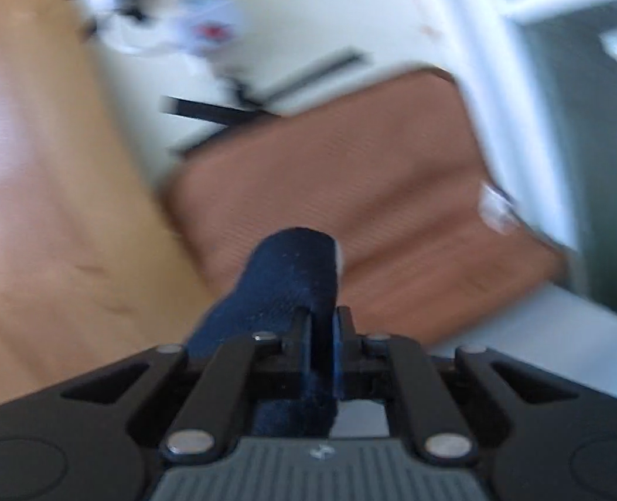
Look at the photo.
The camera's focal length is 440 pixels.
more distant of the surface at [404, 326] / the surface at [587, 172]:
surface at [404, 326]
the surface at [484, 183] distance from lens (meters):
0.500
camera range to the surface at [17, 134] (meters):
0.420
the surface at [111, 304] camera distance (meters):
0.491
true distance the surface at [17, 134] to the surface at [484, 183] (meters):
0.562
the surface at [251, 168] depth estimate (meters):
0.467
